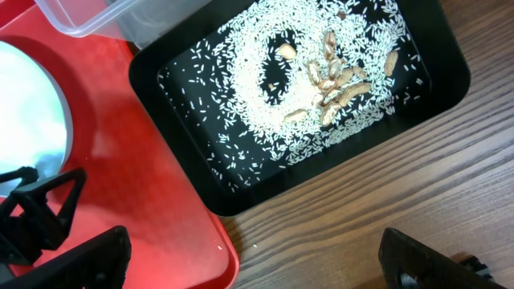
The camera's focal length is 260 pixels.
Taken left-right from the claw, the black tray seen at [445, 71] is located 0.174 metres right.
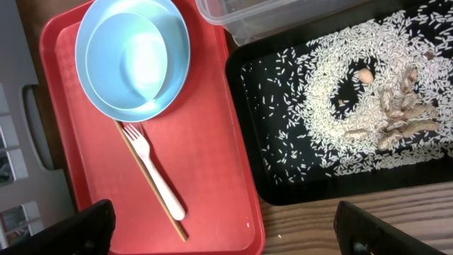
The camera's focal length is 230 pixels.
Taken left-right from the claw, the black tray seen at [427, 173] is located 0.214 metres right.
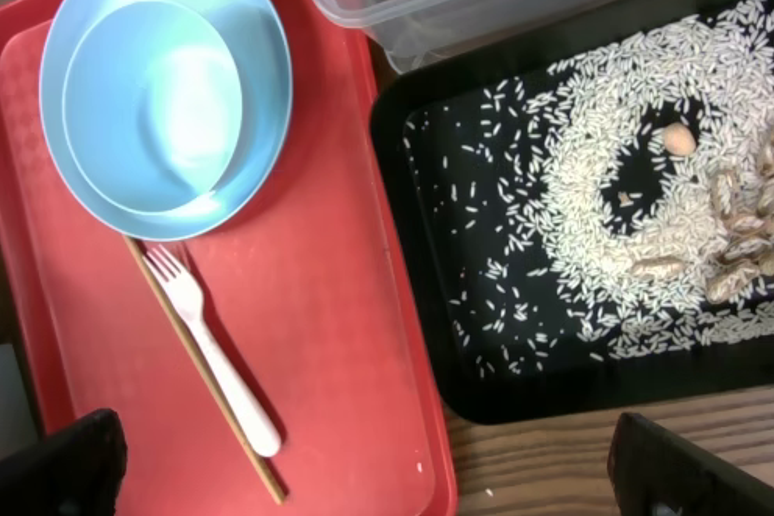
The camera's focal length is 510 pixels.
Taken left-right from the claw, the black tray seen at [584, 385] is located 0.117 metres right.
